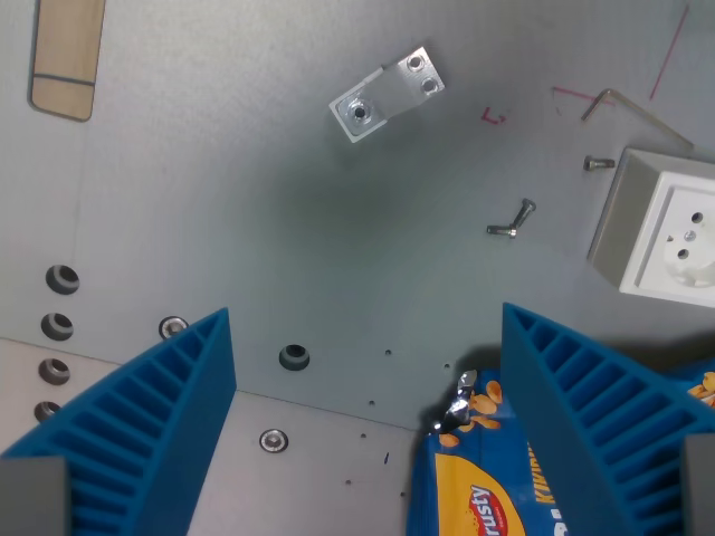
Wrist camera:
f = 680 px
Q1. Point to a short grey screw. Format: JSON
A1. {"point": [599, 163]}

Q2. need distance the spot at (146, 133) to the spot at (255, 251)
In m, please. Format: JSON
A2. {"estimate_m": 0.074}

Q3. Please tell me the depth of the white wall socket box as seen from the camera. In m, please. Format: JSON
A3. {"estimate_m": 0.293}

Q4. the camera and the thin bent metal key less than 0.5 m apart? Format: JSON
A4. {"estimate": true}

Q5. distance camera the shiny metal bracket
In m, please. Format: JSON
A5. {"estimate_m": 0.292}

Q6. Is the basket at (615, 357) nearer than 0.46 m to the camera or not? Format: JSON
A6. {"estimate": null}

